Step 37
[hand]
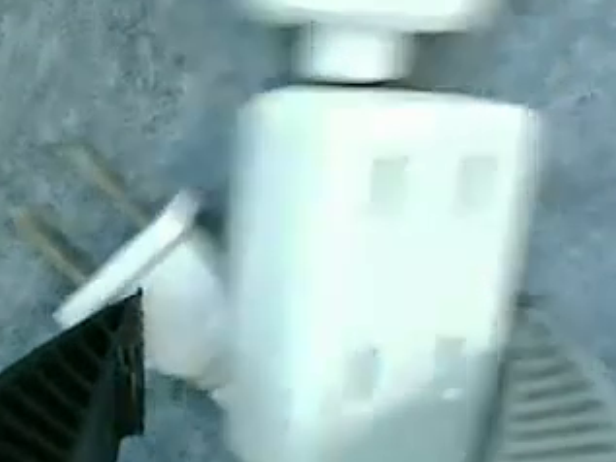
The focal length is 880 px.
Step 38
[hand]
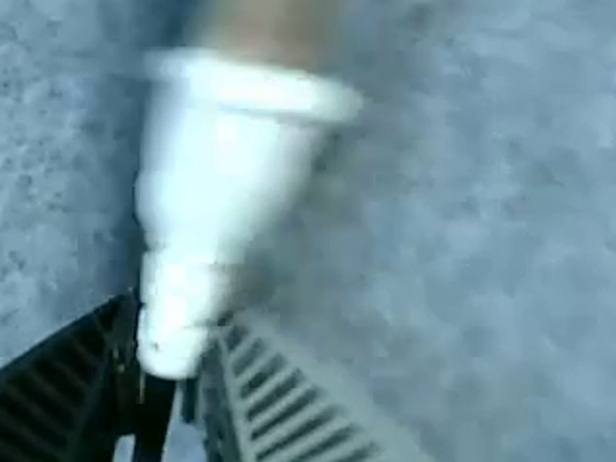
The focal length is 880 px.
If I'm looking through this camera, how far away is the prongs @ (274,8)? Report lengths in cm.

9.3

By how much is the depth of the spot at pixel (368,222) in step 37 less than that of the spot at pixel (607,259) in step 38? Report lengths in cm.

3.7

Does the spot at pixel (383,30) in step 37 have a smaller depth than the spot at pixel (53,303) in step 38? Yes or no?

yes

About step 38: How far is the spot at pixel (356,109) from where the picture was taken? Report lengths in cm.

11.9

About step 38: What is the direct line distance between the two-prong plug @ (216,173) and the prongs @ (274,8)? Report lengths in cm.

2.0

